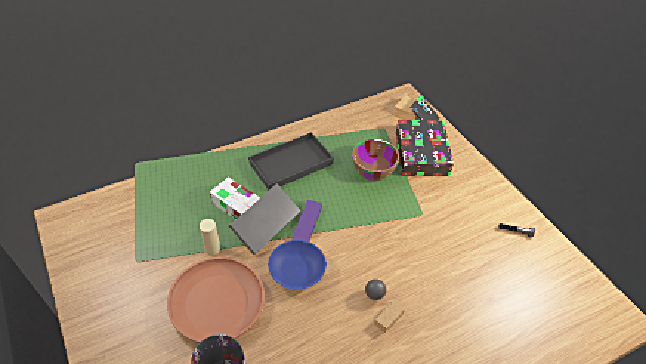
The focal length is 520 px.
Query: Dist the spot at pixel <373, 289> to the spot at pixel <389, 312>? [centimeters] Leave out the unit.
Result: 5.1
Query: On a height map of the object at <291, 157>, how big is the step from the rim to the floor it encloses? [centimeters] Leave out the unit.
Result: 1.8
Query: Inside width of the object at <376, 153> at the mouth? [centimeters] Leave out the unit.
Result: 9.6
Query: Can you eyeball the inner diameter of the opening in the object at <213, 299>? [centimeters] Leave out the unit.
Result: 17.1
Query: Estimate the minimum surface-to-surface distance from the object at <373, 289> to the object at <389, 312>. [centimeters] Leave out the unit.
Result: 1.7
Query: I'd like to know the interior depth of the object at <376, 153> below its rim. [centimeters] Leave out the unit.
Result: 3.8
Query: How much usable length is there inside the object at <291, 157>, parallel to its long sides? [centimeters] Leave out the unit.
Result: 16.1
